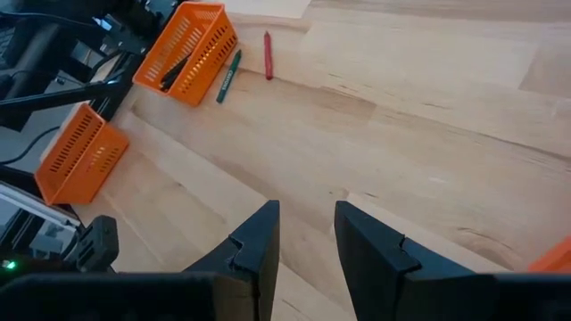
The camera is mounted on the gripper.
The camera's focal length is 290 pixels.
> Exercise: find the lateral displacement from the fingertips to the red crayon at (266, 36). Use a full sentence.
The side offset from the fingertips to the red crayon at (266, 36) works out to 0.037 m to the left.
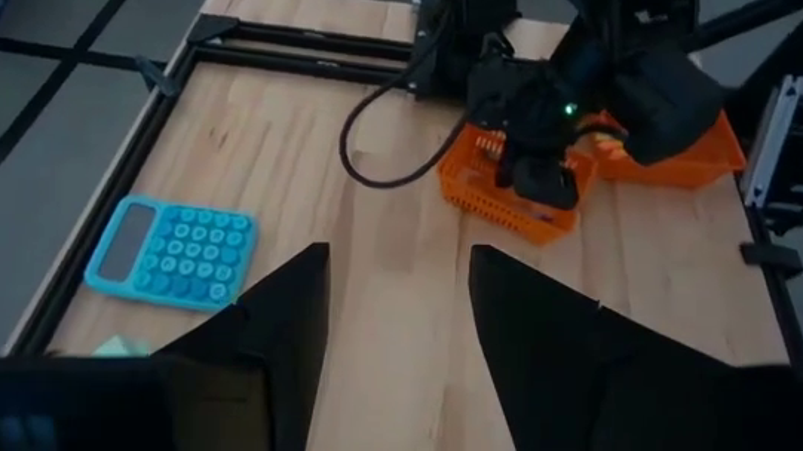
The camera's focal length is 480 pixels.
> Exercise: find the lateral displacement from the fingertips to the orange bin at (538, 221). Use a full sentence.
The side offset from the fingertips to the orange bin at (538, 221) works out to 0.170 m to the right.
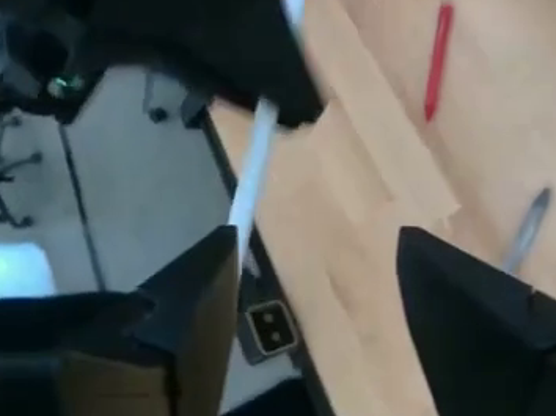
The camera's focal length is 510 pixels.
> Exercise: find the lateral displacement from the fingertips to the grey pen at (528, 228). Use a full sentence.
The side offset from the fingertips to the grey pen at (528, 228) works out to 0.158 m to the right.
